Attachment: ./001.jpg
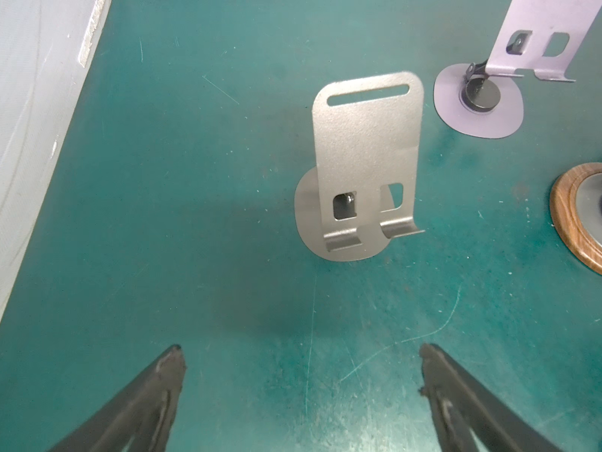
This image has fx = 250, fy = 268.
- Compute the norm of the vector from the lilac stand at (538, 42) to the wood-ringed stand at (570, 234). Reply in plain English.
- Taking depth into account, the lilac stand at (538, 42) and the wood-ringed stand at (570, 234) are 134 mm apart.
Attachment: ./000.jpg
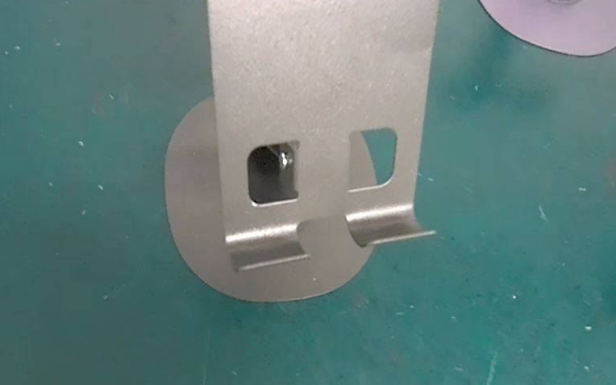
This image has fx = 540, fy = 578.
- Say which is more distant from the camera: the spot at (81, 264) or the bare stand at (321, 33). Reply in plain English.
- For the spot at (81, 264) versus the bare stand at (321, 33), the deeper object is the spot at (81, 264).
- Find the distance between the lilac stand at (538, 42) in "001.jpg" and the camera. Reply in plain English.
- Seen from the camera, the lilac stand at (538, 42) in "001.jpg" lies at a depth of 173 mm.
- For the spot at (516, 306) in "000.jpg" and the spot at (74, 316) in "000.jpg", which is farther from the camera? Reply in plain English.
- Between the spot at (516, 306) in "000.jpg" and the spot at (74, 316) in "000.jpg", the more distant from the lens is the spot at (516, 306) in "000.jpg".
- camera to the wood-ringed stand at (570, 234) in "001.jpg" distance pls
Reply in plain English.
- The wood-ringed stand at (570, 234) in "001.jpg" appears at a camera distance of 194 mm.
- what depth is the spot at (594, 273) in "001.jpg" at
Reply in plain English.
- Looking through the camera, the spot at (594, 273) in "001.jpg" is about 191 mm away.
